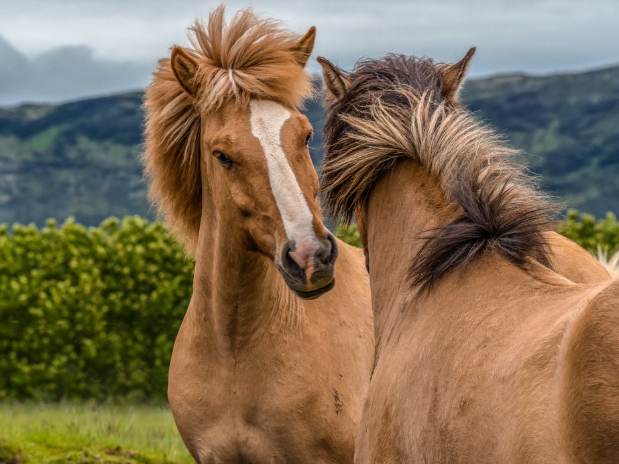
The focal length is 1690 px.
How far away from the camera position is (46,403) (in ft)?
69.6

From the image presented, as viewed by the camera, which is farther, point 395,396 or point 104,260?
point 104,260

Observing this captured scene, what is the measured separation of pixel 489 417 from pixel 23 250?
1729 cm

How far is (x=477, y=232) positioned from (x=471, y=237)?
0.03m

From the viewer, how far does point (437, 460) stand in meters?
5.30

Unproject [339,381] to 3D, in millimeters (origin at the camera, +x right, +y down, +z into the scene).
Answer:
(155, 770, 8691)

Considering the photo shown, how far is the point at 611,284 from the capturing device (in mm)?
4171

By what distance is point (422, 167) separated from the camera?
693cm

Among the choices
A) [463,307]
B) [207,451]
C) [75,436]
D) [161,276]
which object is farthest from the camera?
[161,276]

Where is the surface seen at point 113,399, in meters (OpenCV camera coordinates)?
(-2.49, 2.12, 21.45)

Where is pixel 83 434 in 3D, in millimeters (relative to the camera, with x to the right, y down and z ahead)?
(-2081, 1862, 15577)

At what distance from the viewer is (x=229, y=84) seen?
8.12 metres

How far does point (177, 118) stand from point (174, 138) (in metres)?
0.11

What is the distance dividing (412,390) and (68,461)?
7.67m

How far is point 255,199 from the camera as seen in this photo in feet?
25.0

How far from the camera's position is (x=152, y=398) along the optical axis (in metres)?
21.6

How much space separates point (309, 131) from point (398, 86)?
33.0 inches

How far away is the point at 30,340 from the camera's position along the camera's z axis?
21.3 meters

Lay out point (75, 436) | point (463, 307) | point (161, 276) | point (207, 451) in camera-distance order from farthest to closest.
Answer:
point (161, 276) → point (75, 436) → point (207, 451) → point (463, 307)

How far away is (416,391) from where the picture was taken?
5695 mm

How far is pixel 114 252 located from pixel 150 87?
12.3 m

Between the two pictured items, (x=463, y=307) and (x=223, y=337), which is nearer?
(x=463, y=307)

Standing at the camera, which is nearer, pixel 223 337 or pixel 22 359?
pixel 223 337
